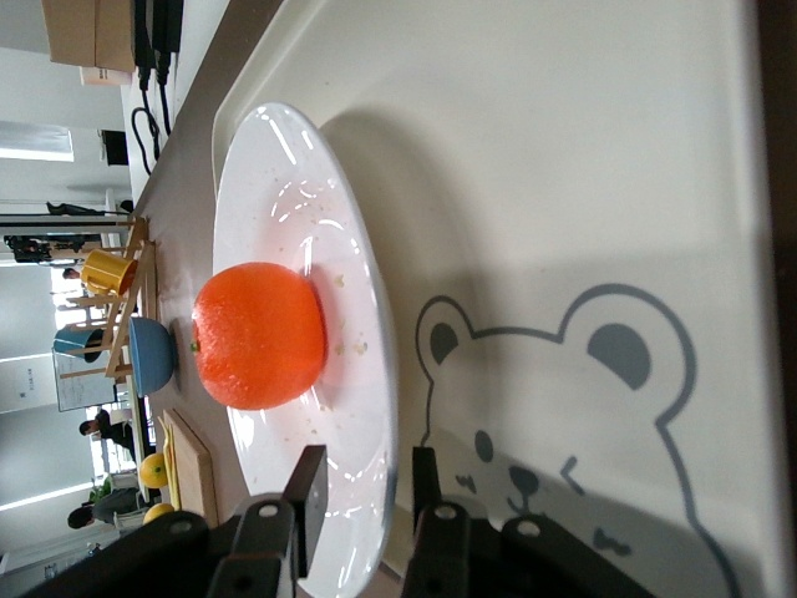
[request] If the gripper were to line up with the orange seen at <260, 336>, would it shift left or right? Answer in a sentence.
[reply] The orange seen at <260, 336> lies to the gripper's left.
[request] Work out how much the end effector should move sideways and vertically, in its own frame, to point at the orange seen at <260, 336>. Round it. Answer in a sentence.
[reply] Aligning the claw with the orange seen at <260, 336> in the end effector's frame takes 6 cm left and 4 cm up.
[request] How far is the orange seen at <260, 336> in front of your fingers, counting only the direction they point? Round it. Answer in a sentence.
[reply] The orange seen at <260, 336> lies ahead of the gripper tips, along the gripper axis, by 7 cm.
